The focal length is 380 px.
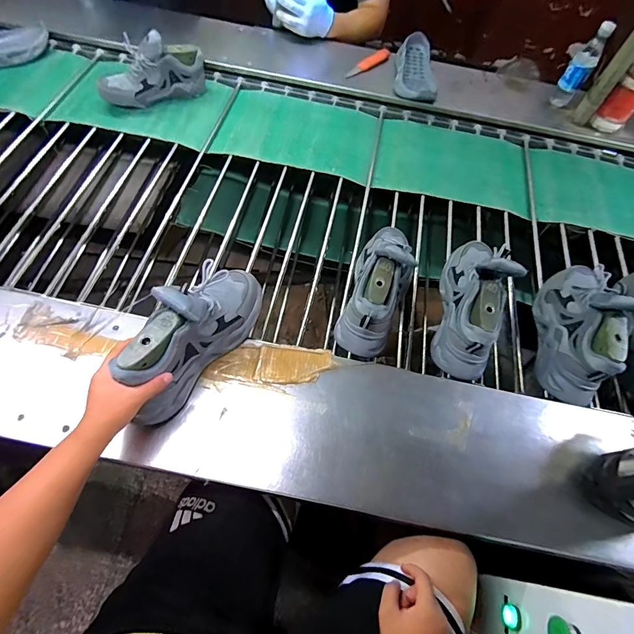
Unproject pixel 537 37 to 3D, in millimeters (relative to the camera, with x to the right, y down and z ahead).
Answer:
(1190, -1505, 2052)

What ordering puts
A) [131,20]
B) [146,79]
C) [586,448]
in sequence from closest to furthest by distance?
1. [586,448]
2. [146,79]
3. [131,20]

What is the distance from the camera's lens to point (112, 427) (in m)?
0.500

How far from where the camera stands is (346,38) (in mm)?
1272

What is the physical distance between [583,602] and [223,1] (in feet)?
7.211

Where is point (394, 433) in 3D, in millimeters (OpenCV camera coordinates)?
(127, 191, 623)

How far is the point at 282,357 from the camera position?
2.189ft

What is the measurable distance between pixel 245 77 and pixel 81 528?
4.621ft

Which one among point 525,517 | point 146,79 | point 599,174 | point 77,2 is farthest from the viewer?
point 77,2

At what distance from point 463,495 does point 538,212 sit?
2.371 ft

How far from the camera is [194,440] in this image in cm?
60.3

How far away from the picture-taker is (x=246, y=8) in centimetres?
171.1

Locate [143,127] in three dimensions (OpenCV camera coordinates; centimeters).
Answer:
(-43.8, -47.9, 96.3)

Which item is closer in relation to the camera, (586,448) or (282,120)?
(586,448)

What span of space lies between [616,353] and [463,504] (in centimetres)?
35.1

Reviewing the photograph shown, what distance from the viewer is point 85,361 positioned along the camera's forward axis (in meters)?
0.641

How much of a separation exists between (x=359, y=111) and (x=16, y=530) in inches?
44.09

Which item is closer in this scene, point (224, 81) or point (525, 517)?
point (525, 517)

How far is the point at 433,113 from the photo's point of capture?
111.6 centimetres

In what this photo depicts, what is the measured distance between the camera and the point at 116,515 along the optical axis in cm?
115.5

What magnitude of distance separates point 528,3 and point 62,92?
225.7 cm

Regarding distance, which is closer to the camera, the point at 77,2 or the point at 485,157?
the point at 485,157

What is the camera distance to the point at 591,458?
0.638 metres
